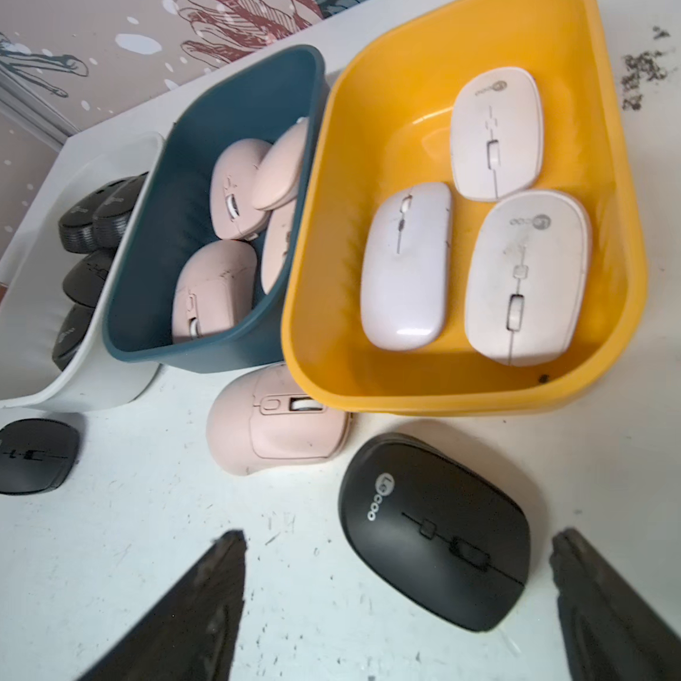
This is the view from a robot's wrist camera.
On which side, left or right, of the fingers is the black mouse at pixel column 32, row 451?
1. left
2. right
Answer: 1. left
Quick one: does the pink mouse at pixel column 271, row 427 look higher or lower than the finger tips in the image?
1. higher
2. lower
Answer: 1. higher
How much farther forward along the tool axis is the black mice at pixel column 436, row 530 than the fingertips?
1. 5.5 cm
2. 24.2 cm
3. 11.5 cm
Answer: 1. 5.5 cm
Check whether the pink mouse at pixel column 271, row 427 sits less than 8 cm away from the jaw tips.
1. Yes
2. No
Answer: 2. No
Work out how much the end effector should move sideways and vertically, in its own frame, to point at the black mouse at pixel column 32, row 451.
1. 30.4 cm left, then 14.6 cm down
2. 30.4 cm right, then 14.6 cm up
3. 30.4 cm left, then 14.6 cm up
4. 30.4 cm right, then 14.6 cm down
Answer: 1. 30.4 cm left, then 14.6 cm down
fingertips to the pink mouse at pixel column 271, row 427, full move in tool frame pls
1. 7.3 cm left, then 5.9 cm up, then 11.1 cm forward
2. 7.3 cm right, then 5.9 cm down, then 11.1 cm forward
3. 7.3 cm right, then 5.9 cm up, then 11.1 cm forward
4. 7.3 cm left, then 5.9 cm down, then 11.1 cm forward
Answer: 4. 7.3 cm left, then 5.9 cm down, then 11.1 cm forward
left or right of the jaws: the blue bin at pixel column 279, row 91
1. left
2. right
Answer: 1. left
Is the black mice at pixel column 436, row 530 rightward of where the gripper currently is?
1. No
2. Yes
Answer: 2. Yes
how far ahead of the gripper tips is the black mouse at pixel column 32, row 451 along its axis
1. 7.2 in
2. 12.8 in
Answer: 1. 7.2 in
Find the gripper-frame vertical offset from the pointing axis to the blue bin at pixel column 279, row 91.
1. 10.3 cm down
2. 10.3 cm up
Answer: 2. 10.3 cm up
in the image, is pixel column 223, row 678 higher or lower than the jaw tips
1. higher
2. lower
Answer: 2. lower
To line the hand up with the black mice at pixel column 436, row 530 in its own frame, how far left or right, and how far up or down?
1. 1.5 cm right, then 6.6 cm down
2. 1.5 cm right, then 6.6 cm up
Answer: 1. 1.5 cm right, then 6.6 cm down
